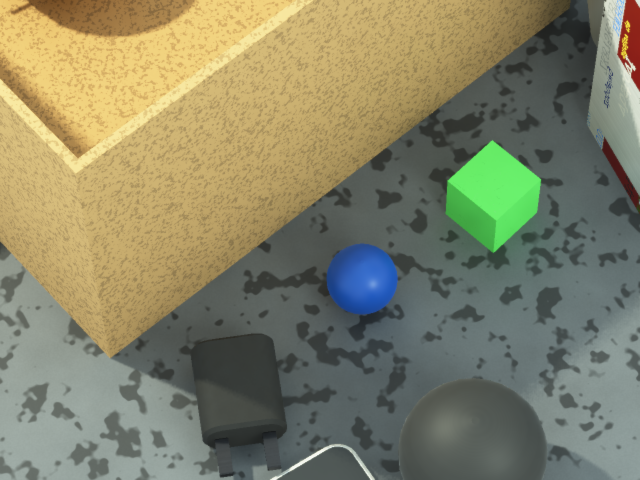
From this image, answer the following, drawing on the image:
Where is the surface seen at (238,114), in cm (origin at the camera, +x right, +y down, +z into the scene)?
(-3.6, -5.5, 113.7)

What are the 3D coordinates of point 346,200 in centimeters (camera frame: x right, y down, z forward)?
(1.3, -1.9, 125.9)

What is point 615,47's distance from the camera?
1195 mm

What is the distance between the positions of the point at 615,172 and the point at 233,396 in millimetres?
227

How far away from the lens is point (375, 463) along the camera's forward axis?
1.190 m

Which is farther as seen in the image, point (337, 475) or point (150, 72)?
point (150, 72)

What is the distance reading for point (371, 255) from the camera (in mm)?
1207

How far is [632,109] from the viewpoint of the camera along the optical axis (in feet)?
3.952

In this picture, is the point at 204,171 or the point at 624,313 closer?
the point at 204,171

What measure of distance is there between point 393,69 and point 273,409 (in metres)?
0.171

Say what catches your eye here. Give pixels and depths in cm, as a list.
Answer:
- plug (239, 396): 118.3 cm
- block (492, 196): 122.3 cm

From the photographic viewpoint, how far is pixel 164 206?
45.21 inches

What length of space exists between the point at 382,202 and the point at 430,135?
45 mm

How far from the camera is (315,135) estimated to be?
1.207 metres

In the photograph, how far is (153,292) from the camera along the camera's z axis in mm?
1202

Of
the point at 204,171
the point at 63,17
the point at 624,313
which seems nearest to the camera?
the point at 204,171

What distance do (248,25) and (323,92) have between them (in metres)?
0.137

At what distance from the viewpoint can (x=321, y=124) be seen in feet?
3.948
